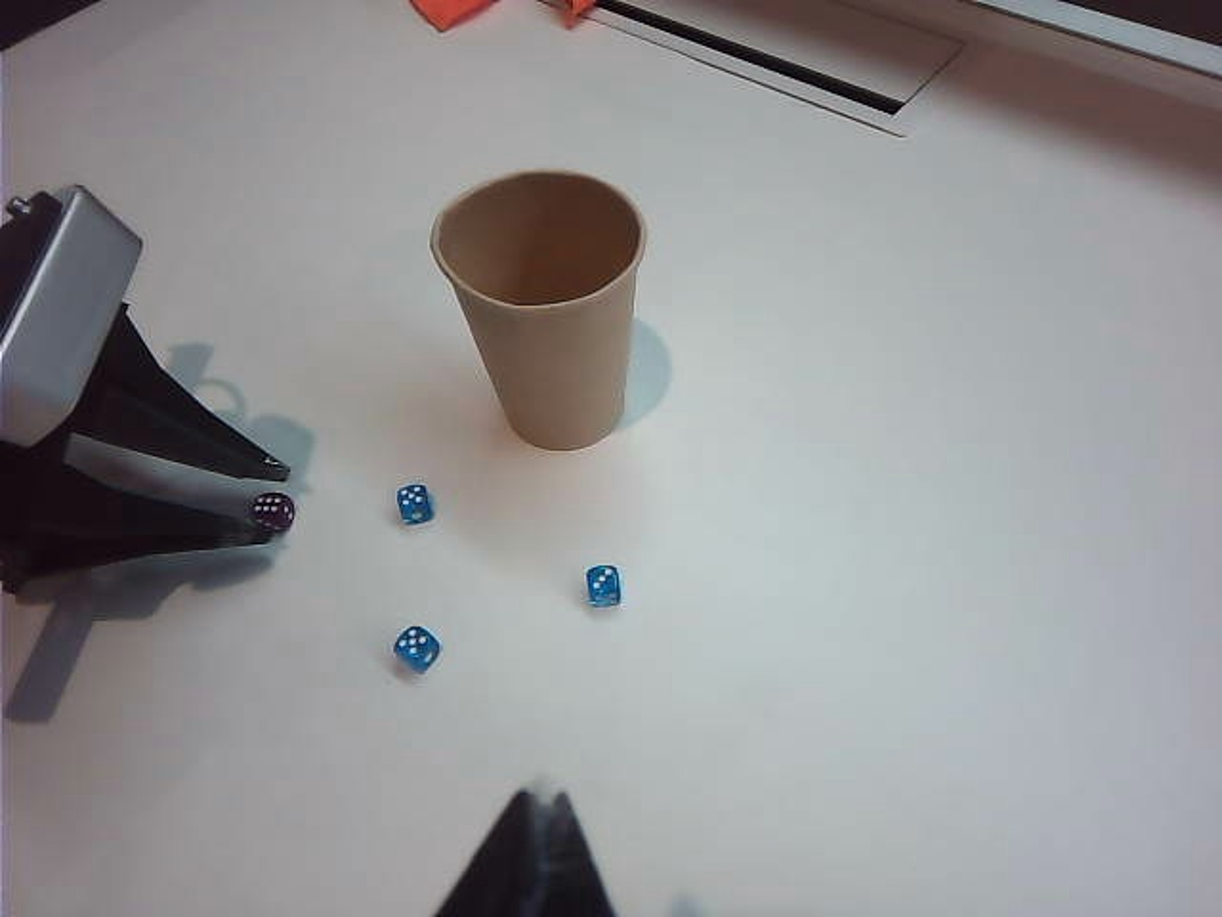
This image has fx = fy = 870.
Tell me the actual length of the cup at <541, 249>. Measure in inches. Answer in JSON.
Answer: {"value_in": 4.1}
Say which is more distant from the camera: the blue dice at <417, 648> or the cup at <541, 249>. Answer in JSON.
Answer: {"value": "cup"}
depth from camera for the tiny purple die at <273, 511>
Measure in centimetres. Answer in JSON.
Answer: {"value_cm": 34.4}
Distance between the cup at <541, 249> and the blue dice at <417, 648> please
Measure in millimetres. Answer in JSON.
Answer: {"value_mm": 163}
